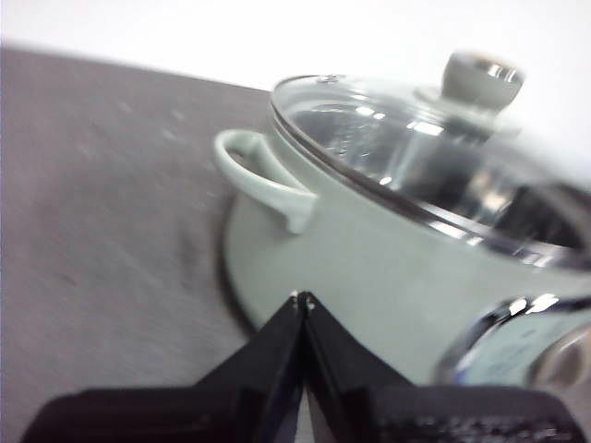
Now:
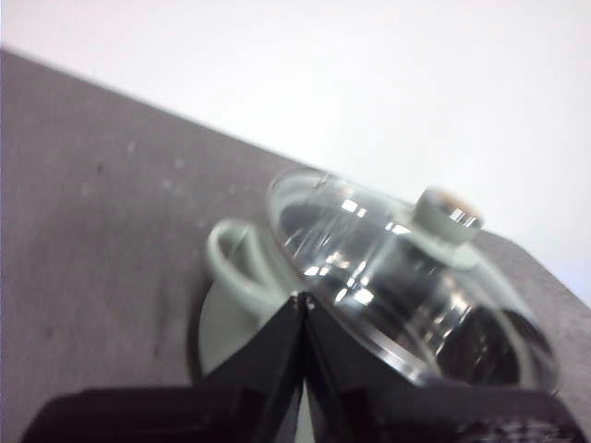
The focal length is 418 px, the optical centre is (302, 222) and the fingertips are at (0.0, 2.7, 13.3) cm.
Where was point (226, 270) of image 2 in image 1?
[243, 169]
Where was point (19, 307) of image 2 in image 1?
[33, 261]
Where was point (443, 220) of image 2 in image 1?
[479, 79]
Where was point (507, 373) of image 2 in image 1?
[568, 247]
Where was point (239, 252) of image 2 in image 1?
[254, 161]
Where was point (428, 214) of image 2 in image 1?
[460, 76]
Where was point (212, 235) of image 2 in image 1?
[218, 140]
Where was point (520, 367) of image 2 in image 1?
[581, 239]
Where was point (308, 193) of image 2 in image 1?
[318, 99]
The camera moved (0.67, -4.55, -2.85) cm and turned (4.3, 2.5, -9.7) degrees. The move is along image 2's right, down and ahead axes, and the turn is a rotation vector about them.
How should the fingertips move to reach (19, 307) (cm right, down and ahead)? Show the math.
In image 1: (33, 261)
Lens distortion: small
With the camera's turn undone = (33, 261) rotated by (-4.3, -2.5, 9.7) degrees = (-1, 245)
Parallax in y = 245 − 307 = -62 px
Pixels from centre = 245 − 222 = 23 px
Depth = (focal length × move down − pixels from centre × move ahead) / parallax = (418 × (-4.55) − 23 × (-2.85)) / (-62) = (-1901.9 − (-65.55)) / (-62) = -1836.35 / (-62) = 29.6 cm
Right of the camera ≈ -19.9 cm
Down from the camera ≈ 6.0 cm
From the fingertips = (right, down, depth) − fingertips = (-19.9, 6.0, 29.6) − (0.0, 2.7, 13.3) = (-19.9, 3.3, 16.3) cm
Between the fingers? no
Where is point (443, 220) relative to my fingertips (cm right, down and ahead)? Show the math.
In image 1: (479, 79)
Lens distortion: small
With the camera's turn undone = (479, 79) rotated by (-4.3, -2.5, 9.7) degrees = (473, 144)
Parallax in y = 144 − 220 = -76 px
Pixels from centre = 144 − 222 = -78 px
Depth = (focal length × move down − pixels from centre × move ahead) / parallax = (418 × (-4.55) − (-78) × (-2.85)) / (-76) = (-1901.9 − 222.3) / (-76) = -2124.2 / (-76) = 27.9 cm
Right of the camera = (x − centre x) × depth / focal length = (443 − 302) × 27.9 / 418 = 9.4 cm
Down from the camera = (y − centre y) × depth / focal length = (220 − 222) × 27.9 / 418 = -0.1 cm
From the fingertips = (right, down, depth) − fingertips = (9.4, -0.1, 27.9) − (0.0, 2.7, 13.3) = (9.4, -2.8, 14.6) cm
Between the fingers? no
